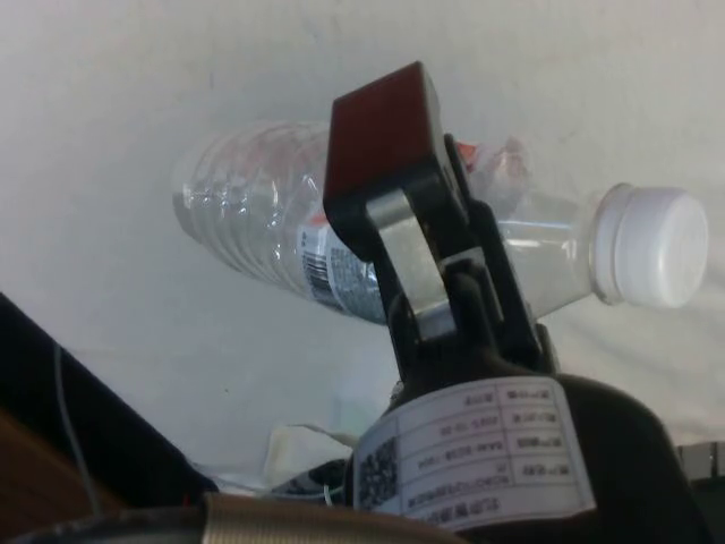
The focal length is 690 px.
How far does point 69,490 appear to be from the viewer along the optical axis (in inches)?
39.38

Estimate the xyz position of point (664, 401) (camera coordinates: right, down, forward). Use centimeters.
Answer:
(32.9, 12.9, 76.2)

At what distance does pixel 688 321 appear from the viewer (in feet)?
2.184

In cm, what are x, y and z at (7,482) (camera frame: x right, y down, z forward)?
(-50.8, 28.1, 98.7)

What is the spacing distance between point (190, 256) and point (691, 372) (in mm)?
520

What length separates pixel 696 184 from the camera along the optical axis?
547 mm

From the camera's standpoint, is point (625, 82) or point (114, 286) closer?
point (625, 82)

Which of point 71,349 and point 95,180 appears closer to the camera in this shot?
point 95,180

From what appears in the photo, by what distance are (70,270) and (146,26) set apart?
0.867ft

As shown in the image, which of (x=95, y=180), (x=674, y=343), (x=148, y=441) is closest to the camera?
(x=95, y=180)

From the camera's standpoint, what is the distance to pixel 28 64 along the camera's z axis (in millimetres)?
482

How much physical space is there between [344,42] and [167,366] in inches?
16.48

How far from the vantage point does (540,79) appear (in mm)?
484

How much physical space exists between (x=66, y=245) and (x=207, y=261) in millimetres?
122

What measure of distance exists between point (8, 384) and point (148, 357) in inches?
9.40

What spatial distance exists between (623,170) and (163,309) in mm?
432

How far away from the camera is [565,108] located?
50.0 centimetres

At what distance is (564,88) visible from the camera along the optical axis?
488 mm

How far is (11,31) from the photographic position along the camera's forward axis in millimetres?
464

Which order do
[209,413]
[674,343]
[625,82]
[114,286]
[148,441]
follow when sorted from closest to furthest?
[625,82] → [114,286] → [674,343] → [209,413] → [148,441]

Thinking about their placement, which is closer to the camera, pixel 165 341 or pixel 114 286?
pixel 114 286

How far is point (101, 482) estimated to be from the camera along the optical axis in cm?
102.6

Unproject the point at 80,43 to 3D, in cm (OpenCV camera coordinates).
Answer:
(-19.2, -16.3, 47.0)
